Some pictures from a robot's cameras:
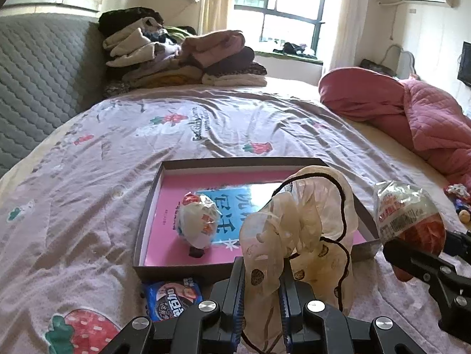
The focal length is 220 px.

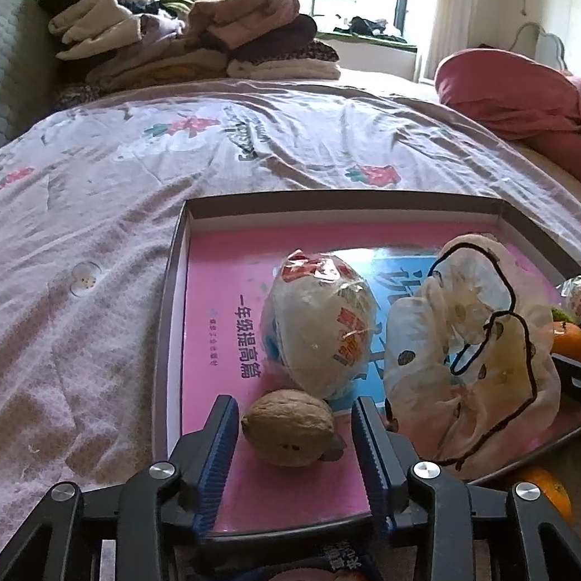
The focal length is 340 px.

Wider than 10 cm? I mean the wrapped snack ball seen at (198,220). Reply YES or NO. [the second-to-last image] NO
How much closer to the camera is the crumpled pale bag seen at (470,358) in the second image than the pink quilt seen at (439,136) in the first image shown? 40.3 cm
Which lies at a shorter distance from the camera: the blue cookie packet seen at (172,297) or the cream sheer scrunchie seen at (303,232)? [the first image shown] The cream sheer scrunchie
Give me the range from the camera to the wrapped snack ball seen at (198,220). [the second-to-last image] Around 23.2 cm
